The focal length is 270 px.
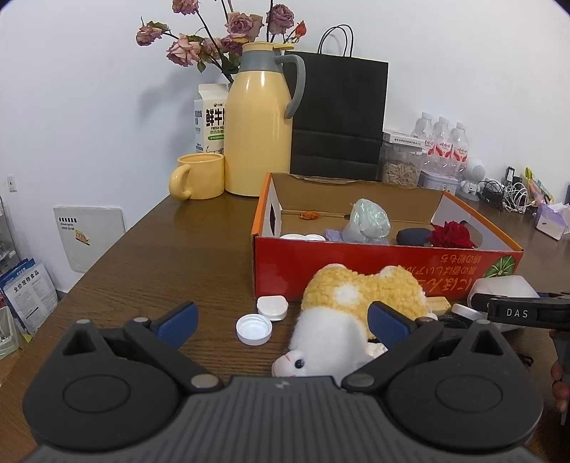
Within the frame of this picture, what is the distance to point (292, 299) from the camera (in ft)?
0.820

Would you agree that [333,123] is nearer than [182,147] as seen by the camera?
Yes

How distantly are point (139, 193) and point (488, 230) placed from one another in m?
0.944

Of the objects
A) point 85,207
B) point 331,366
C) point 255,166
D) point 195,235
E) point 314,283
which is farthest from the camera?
point 85,207

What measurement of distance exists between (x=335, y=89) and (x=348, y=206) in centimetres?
31.4

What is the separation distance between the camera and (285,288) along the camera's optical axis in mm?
243

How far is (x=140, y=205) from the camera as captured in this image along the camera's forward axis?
823 mm

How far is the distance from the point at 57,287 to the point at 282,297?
148.8 centimetres

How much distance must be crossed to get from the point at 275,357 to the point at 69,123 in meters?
1.066

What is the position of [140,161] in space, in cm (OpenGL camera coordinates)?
(-46.7, 25.1, -75.2)

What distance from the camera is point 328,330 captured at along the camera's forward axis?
16.4 centimetres

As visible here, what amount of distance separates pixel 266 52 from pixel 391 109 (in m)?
0.413

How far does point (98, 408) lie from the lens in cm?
4.0

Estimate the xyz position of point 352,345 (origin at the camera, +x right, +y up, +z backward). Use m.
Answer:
(0.044, -0.069, -0.156)

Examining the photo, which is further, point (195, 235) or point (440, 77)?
point (440, 77)

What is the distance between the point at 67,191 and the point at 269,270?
1.063 meters

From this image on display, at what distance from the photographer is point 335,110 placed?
57.0 cm

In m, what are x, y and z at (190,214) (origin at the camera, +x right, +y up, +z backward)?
(-0.159, 0.040, -0.434)

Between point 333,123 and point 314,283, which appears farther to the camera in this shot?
point 333,123

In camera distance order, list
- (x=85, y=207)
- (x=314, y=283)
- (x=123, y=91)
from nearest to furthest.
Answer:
(x=314, y=283) → (x=123, y=91) → (x=85, y=207)

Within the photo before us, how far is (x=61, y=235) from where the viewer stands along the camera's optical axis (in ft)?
2.929

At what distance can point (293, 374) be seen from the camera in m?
0.148

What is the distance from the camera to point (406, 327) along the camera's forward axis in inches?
3.89
